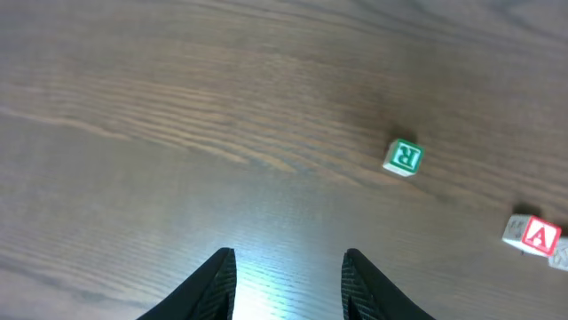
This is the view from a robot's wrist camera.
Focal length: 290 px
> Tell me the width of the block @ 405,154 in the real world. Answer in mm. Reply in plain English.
34 millimeters, roughly.
